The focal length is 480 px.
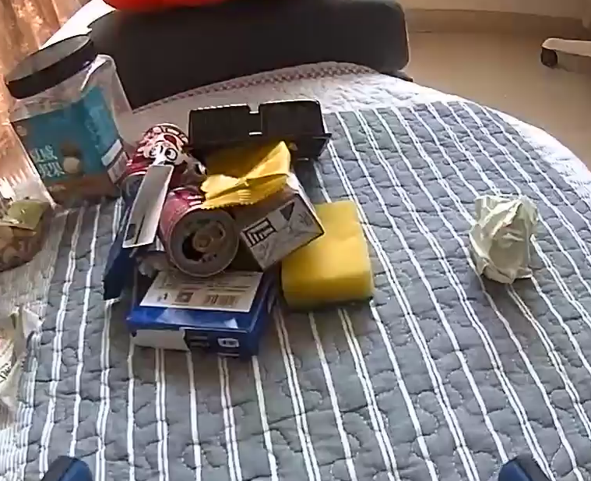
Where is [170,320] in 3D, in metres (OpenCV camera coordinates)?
(-0.081, 0.050, 0.300)

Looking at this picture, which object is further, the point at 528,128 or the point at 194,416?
the point at 528,128

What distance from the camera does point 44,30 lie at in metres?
1.169

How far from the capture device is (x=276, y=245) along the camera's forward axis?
31.2 centimetres

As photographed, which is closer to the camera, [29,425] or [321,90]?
[29,425]

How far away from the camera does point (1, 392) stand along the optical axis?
279mm

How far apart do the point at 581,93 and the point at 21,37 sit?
1629mm

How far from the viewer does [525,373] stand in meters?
0.270

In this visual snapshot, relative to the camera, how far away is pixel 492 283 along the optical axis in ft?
1.085

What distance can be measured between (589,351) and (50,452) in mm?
367

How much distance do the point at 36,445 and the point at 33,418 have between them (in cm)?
2.3

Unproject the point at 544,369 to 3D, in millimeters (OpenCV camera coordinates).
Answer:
(161, 77, 270)

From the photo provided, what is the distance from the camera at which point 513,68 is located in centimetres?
132.4

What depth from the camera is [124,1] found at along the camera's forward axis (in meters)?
0.560

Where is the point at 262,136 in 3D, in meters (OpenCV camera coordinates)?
(-0.024, -0.078, 0.354)

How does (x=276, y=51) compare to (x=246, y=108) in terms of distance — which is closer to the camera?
(x=246, y=108)

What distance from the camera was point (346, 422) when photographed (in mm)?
262

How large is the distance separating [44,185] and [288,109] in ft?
0.889

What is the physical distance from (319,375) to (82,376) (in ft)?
0.548

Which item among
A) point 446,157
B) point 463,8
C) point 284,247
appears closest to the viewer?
point 284,247

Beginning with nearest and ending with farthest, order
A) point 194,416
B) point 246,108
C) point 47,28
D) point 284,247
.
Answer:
1. point 194,416
2. point 284,247
3. point 246,108
4. point 47,28

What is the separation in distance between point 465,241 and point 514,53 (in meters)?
1.378

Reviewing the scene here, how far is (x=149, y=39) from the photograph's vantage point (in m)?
0.590
